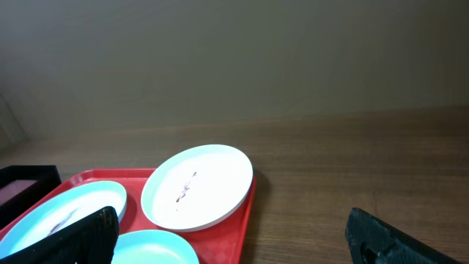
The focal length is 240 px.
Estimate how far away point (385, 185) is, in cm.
33.8
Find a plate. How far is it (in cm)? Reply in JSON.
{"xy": [196, 188], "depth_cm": 39.4}
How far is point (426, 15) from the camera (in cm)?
44.8
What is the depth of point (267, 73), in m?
0.57
